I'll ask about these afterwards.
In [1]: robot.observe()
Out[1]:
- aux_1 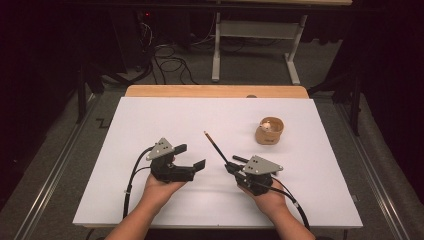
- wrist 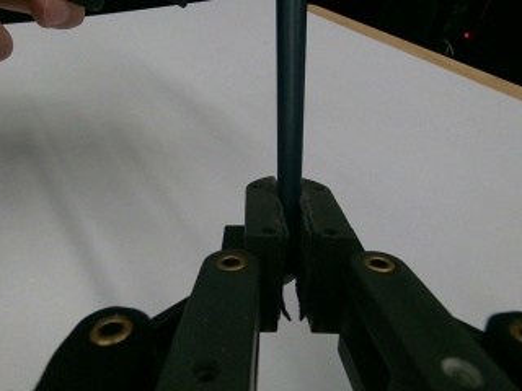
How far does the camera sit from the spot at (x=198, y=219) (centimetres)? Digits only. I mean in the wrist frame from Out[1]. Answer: 19.3
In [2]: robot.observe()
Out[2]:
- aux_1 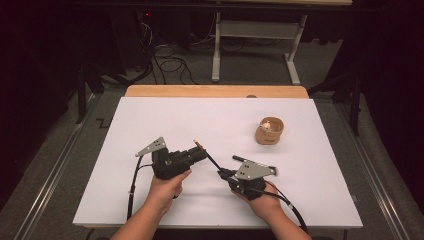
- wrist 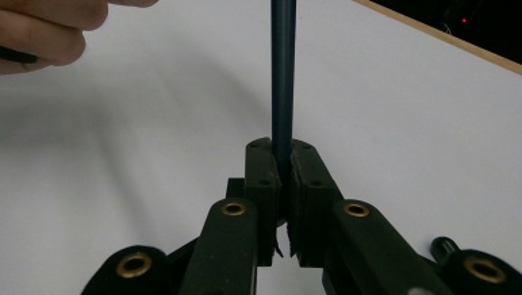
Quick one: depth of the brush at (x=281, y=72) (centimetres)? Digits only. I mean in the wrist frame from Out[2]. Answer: 7.6
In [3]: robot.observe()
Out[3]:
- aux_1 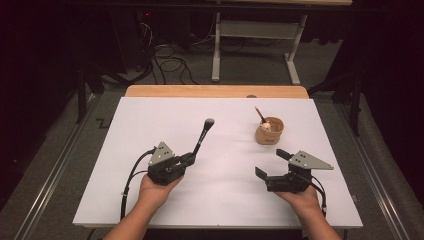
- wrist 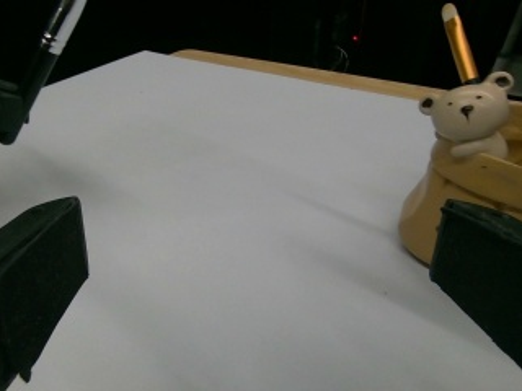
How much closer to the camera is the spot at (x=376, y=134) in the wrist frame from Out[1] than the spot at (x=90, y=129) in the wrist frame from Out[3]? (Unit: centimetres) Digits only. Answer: 10.7
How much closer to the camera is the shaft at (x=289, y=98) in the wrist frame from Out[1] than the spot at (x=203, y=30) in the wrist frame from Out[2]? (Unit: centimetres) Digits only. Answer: 25.6
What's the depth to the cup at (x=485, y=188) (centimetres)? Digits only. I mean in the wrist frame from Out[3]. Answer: 16.7
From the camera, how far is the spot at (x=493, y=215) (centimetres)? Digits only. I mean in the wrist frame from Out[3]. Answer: 8.4
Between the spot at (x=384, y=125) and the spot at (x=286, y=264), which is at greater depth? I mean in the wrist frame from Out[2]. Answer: spot at (x=384, y=125)
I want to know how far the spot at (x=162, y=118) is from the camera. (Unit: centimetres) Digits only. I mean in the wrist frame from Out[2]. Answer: 21.3
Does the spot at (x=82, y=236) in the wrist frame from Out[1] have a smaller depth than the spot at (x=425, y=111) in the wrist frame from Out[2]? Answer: yes
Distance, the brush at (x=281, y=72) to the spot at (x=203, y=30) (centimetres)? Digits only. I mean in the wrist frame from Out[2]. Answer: 28.6
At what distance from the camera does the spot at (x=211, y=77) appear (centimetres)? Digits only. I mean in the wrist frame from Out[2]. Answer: 26.0
